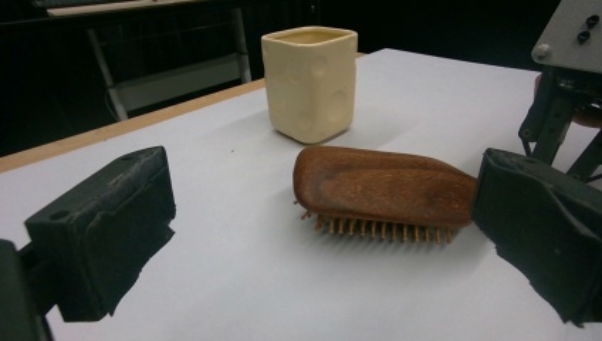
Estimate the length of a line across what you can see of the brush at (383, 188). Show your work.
Real size: about 6.3 cm
Edge pixels: (378, 236), (387, 152)
Size in pixels = sqrt((387 - 378)^2 + (236 - 152)^2) = 84 px
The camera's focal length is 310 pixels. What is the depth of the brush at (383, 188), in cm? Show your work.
Depth = focal length * real size / size in pixels = 310 * 6.3 / 84 = 23.2 cm
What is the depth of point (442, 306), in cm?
18.3
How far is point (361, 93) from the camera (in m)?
0.478
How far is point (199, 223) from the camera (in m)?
0.251
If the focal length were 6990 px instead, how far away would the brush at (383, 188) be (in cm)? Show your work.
Depth = focal length * real size / size in pixels = 6990 * 6.3 / 84 = 524.2 cm
